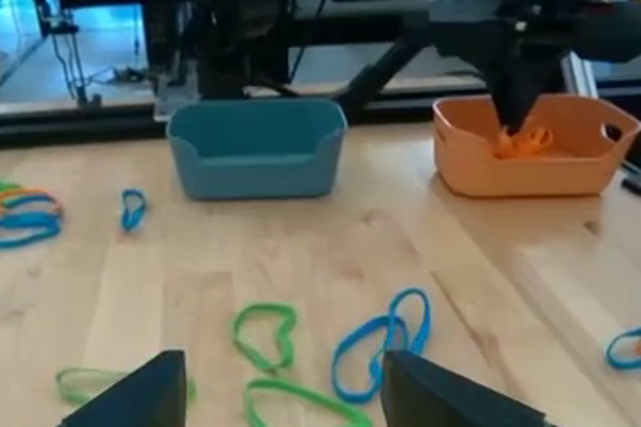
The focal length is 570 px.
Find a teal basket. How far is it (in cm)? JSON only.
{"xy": [276, 145], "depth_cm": 56.2}
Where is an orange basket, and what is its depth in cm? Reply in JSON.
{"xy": [571, 172], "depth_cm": 46.7}
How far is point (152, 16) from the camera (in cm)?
93.3
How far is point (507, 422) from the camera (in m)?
0.07
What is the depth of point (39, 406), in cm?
31.3
